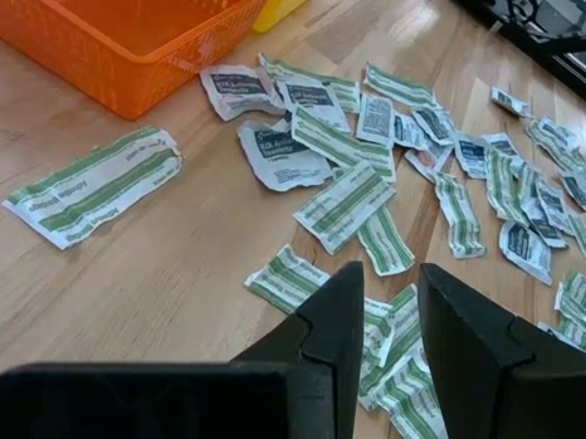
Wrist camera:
Moving left or right — which one takes the gripper away from the orange basket @ (142, 43)?
1: left 2: right
=> 2
Does steering the gripper right carry it away from the green-striped adhesive bandage packet @ (89, 191)?
1: No 2: Yes
=> 2
Compared to the orange basket @ (142, 43), which way vertically is the green-striped adhesive bandage packet @ (89, 191) in the image, down or up?
1: down 2: up
=> 1
In the direction the gripper is pointing, would moving 50 mm take the fingertips beyond the green-striped adhesive bandage packet @ (89, 191)?
1: No 2: Yes
=> 1
